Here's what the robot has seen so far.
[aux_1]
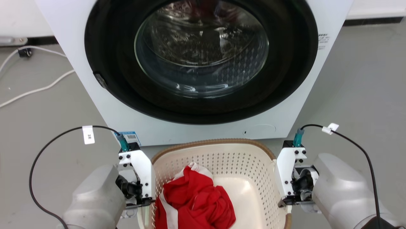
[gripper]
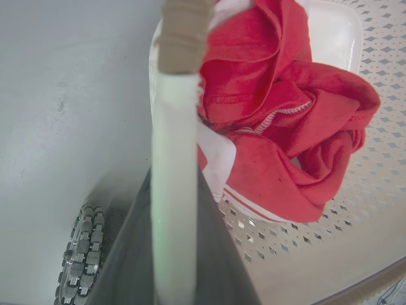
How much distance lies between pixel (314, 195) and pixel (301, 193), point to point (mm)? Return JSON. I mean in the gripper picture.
{"estimate_mm": 12}
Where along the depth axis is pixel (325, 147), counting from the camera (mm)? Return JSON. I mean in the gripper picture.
{"estimate_mm": 181}
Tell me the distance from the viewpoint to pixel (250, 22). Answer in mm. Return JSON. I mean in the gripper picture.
{"estimate_mm": 146}
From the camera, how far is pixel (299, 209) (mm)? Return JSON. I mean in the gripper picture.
{"estimate_mm": 171}
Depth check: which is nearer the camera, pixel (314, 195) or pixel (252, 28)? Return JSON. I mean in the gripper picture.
{"estimate": "pixel (252, 28)"}
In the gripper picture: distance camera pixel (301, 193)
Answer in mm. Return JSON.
{"estimate_mm": 170}
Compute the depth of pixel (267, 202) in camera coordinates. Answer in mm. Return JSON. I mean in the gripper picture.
{"estimate_mm": 171}
